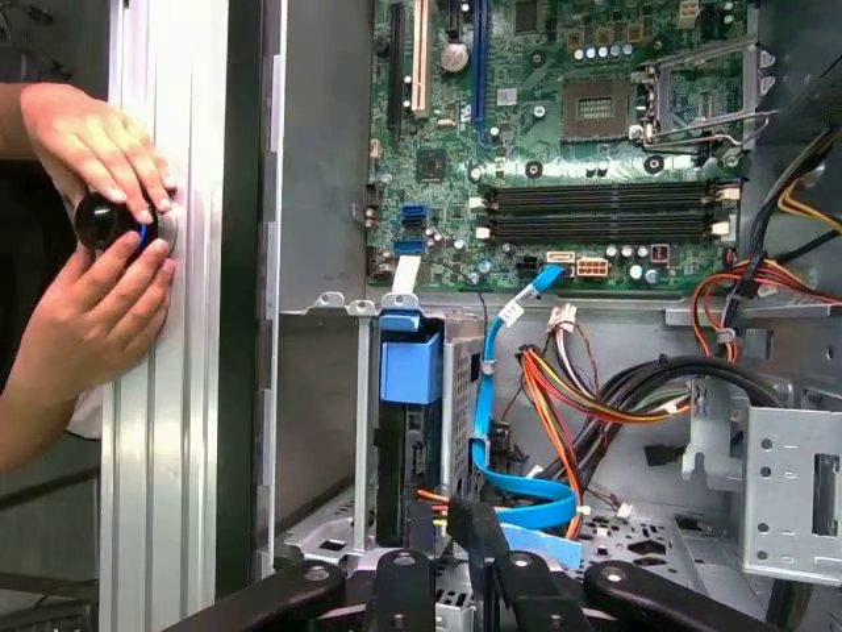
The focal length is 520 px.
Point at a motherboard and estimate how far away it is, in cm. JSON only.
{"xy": [569, 132], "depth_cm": 34.6}
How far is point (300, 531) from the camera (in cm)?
26.3
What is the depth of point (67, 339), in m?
0.427
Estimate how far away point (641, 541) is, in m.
0.312
